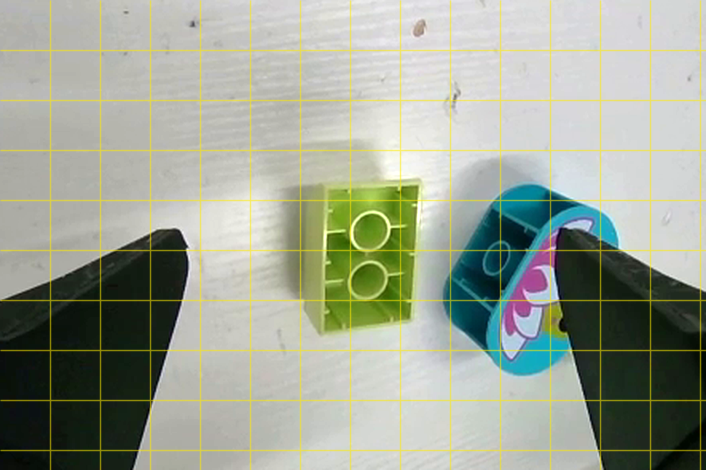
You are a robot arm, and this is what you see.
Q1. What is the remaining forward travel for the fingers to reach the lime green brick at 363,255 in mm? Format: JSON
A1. {"result_mm": 20}

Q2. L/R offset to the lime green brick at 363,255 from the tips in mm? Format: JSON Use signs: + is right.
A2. {"right_mm": -2}

